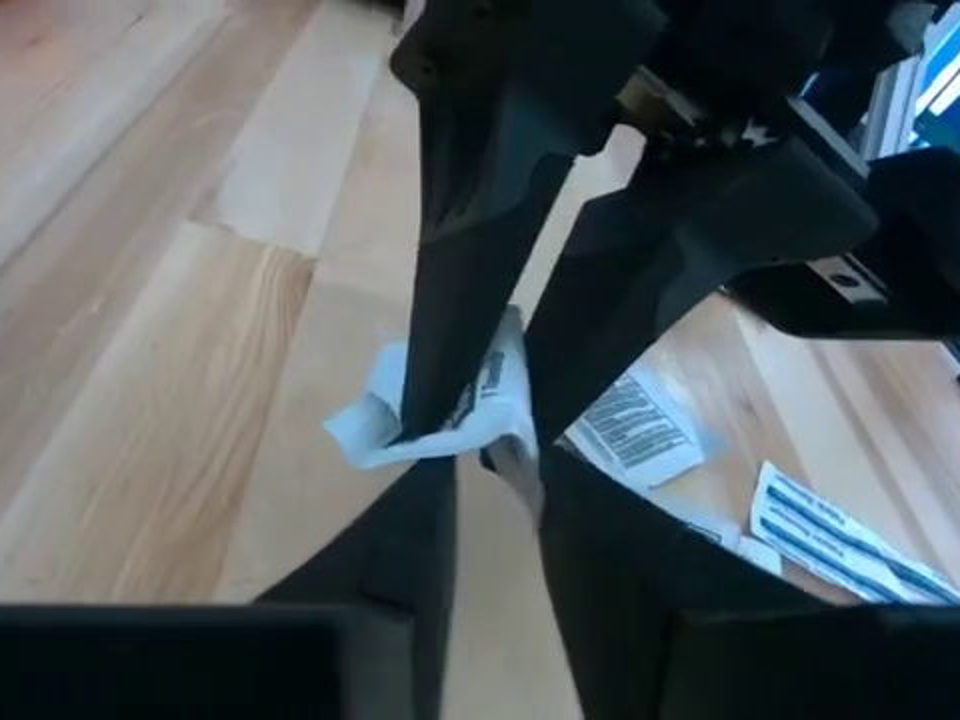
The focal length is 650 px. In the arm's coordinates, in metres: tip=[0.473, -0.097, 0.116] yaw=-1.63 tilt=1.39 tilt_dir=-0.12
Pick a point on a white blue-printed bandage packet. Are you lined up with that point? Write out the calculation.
White blue-printed bandage packet: at (807, 529)
Going straight down, the gripper lands at: (500, 479)
Offset right in the picture ≈ 0.126 m
Offset up in the picture ≈ 0.067 m (measured parallel to the ground, though from here the point appears below the landing spot)
Picture right, in the arm's axes = (cos(yaw), sin(yaw)) = (cos(-1.63), sin(-1.63)) = (-0.059, -0.998)
Picture up, in the arm's axes = (-sin(yaw), cos(yaw)) = (0.998, -0.059)
Move = offset right × picture right + offset up × picture up = 0.126 × (-0.059, -0.998) + 0.067 × (0.998, -0.059) = (0.059, -0.130) m
Goal = tip + move = (0.473, -0.097) + (0.059, -0.130) = (0.532, -0.227) m
Distance to move = √(0.059² + (-0.130)²) = 0.143 m
Lined up (within 0.02 m)? 0.143 ≥ 0.02, so no
